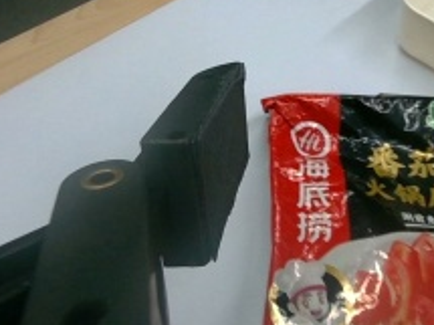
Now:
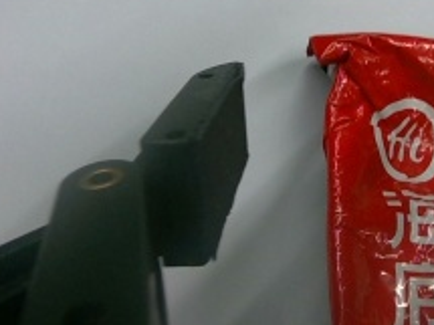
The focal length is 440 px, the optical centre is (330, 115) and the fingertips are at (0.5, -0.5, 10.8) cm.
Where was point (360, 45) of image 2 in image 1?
[280, 97]
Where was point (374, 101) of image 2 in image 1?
[291, 123]
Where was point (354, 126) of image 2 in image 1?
[282, 135]
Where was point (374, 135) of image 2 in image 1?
[292, 138]
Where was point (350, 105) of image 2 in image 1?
[279, 126]
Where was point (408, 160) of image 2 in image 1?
[311, 149]
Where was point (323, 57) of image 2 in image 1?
[266, 107]
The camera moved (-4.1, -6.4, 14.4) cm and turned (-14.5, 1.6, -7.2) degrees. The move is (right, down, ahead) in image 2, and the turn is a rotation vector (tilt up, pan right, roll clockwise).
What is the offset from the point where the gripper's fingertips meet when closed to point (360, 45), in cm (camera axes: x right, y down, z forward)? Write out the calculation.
In image 1: (280, 97)
Lens distortion: small
Corrected for the turn = (280, 97) rotated by (14.5, -1.6, 7.2) degrees = (275, -26)
Disparity in x = 275 - 360 = -85 px
Pixels from centre = 275 - 330 = -55 px
Depth = (focal length * move right - pixels from centre * move ahead) / disparity = (440 * (-4.1) - (-55) * 14.4) / (-85) = (-1804 - (-792)) / (-85) = -1012 / (-85) = 11.9 cm
Right of the camera = (x - centre x) * depth / focal length = (360 - 330) * 11.9 / 440 = 0.8 cm
Down from the camera = (y - centre y) * depth / focal length = (45 - 115) * 11.9 / 440 = -1.9 cm
From the fingertips = (right, down, depth) - fingertips = (0.8, -1.9, 11.9) - (0.5, -0.5, 10.8) = (0.3, -1.4, 1.1) cm
Between the fingers? no
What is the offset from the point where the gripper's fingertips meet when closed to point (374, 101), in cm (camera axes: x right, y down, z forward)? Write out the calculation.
In image 1: (291, 123)
Lens distortion: small
Corrected for the turn = (291, 123) rotated by (14.5, -1.6, 7.2) degrees = (284, 4)
Disparity in y = 4 - 101 = -97 px
Pixels from centre = 4 - 115 = -111 px
Depth = (focal length * move down - pixels from centre * move ahead) / disparity = (440 * (-6.4) - (-111) * 14.4) / (-97) = (-2816 - (-1598.4)) / (-97) = -1217.6 / (-97) = 12.6 cm
Right of the camera = (x - centre x) * depth / focal length = (374 - 330) * 12.6 / 440 = 1.3 cm
Down from the camera = (y - centre y) * depth / focal length = (101 - 115) * 12.6 / 440 = -0.4 cm
From the fingertips = (right, down, depth) - fingertips = (1.3, -0.4, 12.6) - (0.5, -0.5, 10.8) = (0.8, 0.1, 1.8) cm
Between the fingers? no
